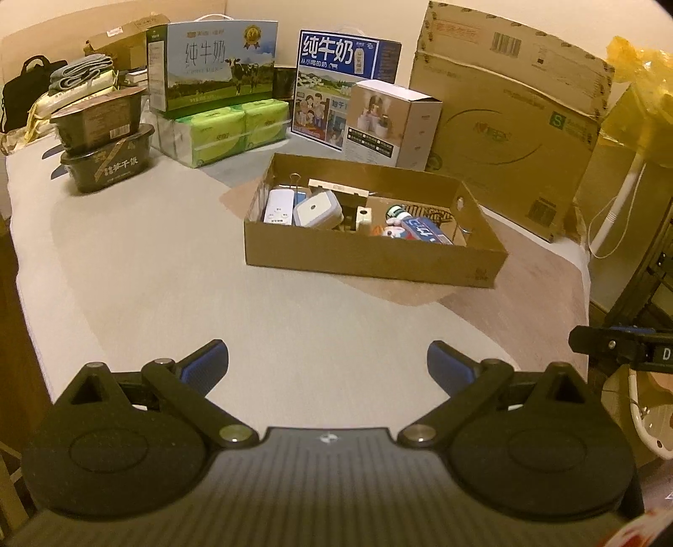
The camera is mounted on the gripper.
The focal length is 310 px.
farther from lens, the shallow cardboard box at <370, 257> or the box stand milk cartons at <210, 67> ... the box stand milk cartons
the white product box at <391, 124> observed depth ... 501 mm
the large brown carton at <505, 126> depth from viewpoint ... 483 mm
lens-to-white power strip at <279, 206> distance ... 439 mm
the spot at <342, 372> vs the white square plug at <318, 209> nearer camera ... the spot at <342, 372>
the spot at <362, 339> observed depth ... 319 mm
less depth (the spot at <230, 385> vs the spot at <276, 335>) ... the spot at <230, 385>
